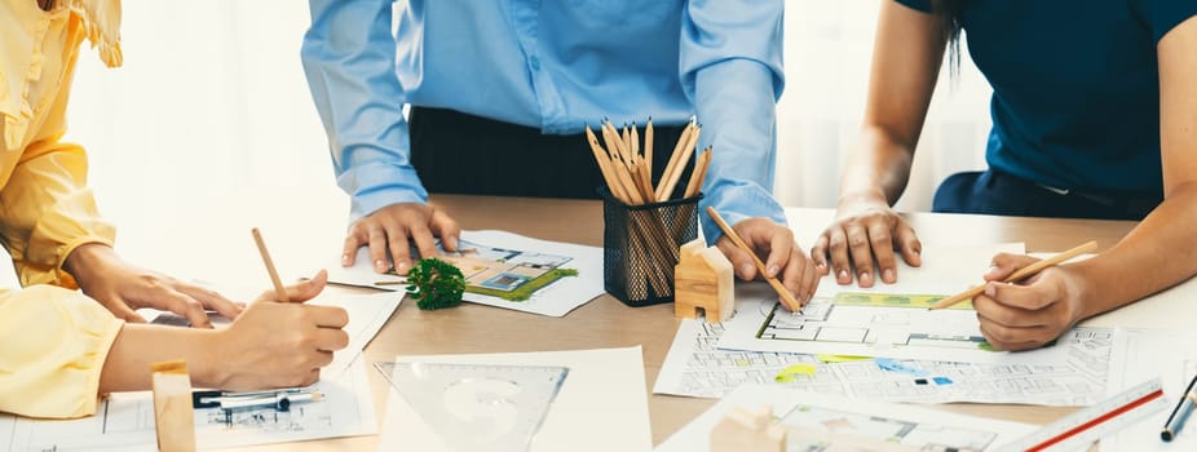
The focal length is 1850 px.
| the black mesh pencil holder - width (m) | 0.09 |
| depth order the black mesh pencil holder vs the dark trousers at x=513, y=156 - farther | dark trousers |
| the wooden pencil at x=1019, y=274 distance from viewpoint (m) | 1.50 |
